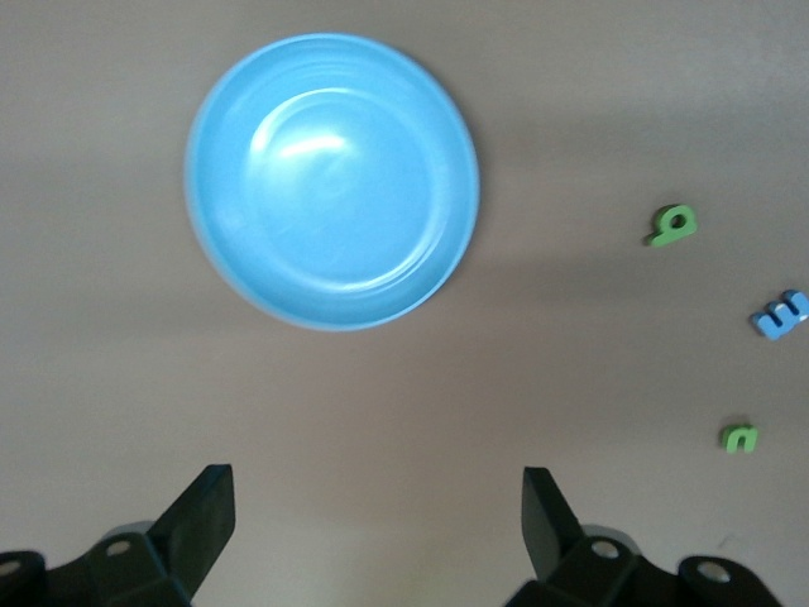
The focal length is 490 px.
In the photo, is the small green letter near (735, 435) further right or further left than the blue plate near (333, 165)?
right
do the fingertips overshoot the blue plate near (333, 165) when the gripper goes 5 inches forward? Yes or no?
no
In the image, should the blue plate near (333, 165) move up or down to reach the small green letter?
down
